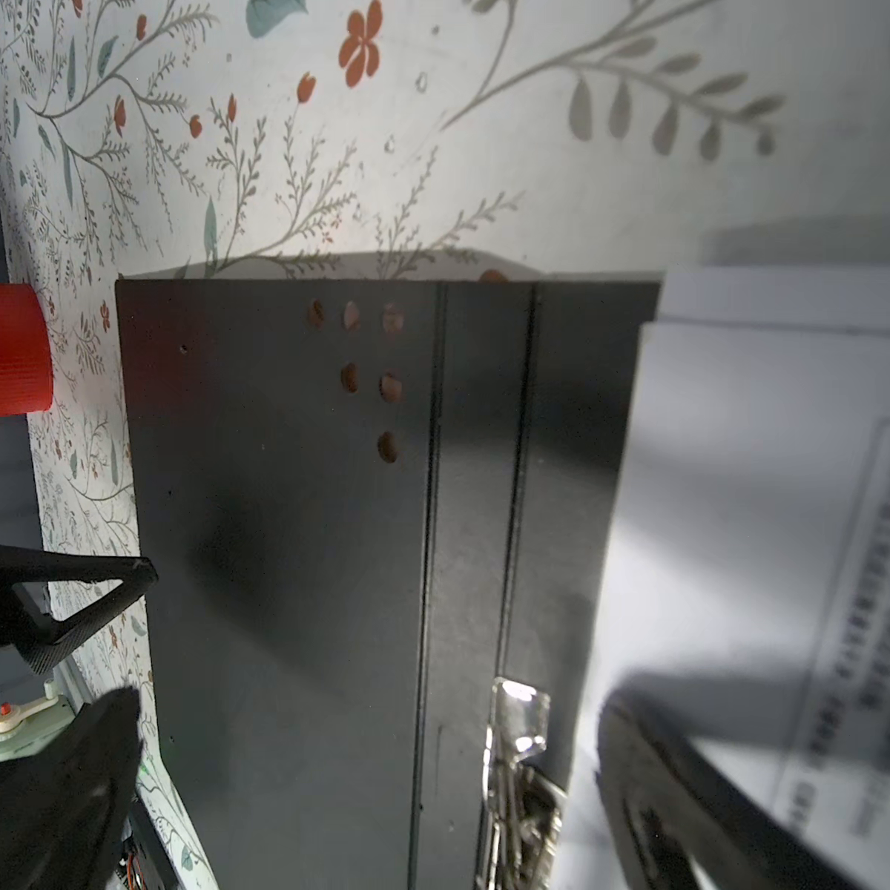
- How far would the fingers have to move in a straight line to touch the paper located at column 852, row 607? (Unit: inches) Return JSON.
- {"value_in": 3.1}
